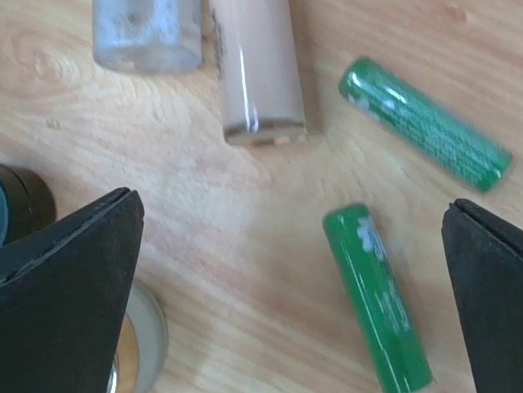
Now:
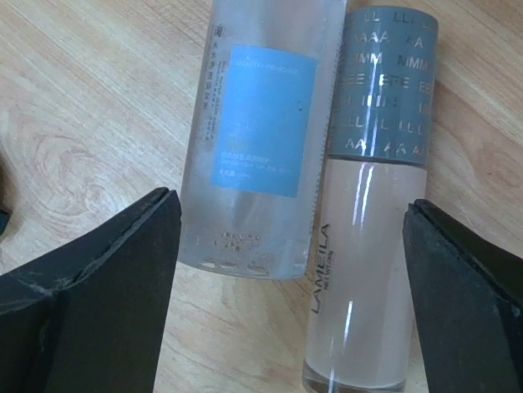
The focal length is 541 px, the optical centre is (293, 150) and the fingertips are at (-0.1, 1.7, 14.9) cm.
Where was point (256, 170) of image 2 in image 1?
out of view
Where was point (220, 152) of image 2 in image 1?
out of view
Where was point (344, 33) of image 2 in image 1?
out of view
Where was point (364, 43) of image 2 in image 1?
out of view
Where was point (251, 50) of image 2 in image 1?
out of view
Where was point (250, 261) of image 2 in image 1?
[144, 36]
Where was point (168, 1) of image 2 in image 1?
out of view
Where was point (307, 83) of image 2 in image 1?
out of view
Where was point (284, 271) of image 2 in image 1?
[174, 40]
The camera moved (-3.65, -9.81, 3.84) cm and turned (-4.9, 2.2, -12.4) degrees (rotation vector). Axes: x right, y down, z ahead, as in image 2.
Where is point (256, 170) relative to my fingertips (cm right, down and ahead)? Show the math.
In image 1: out of view, so can't triangulate
Depth ≈ 14.5 cm
Right of the camera = (x − centre x) × depth / focal length = (256 − 293) × 14.5 / 541 = -1.0 cm
Down from the camera = (y − centre y) × depth / focal length = (170 − 150) × 14.5 / 541 = 0.5 cm
Offset = (right, down, depth) − fingertips = (-1.0, 0.5, 14.5) − (-0.1, 1.7, 14.9) = (-0.9, -1.2, -0.4) cm
Would the fingertips close on that exact spot? maybe
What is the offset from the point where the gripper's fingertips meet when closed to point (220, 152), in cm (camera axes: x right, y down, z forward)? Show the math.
In image 1: out of view, so can't triangulate
Depth ≈ 14.7 cm
Right of the camera = (x − centre x) × depth / focal length = (220 − 293) × 14.7 / 541 = -2.0 cm
Down from the camera = (y − centre y) × depth / focal length = (152 − 150) × 14.7 / 541 = 0.1 cm
Offset = (right, down, depth) − fingertips = (-2.0, 0.1, 14.7) − (-0.1, 1.7, 14.9) = (-1.9, -1.6, -0.2) cm
Would the fingertips close on that exact spot? maybe
